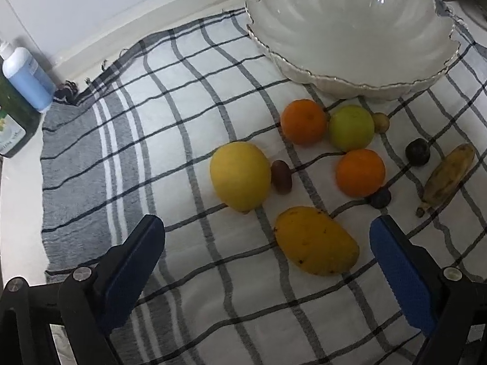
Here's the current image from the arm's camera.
Drawing a vertical line through the green apple, how many of the yellow lemon and the green apple lie strictly to its left in the picture: none or one? One
If a crop mistakenly cut the part of the white scalloped bowl at <352, 36> out of the photo, which half was removed, left or right? Right
Working left-to-right across the frame, which of the mango and the yellow lemon gets handled last, the mango or the yellow lemon? The mango
If the spotted banana were exchanged with the green apple, would the spotted banana have to travel leftward in the camera's view? Yes
With left and right reversed by mistake, which of the spotted banana or the mango would be picked as 'the one on the left'? The spotted banana
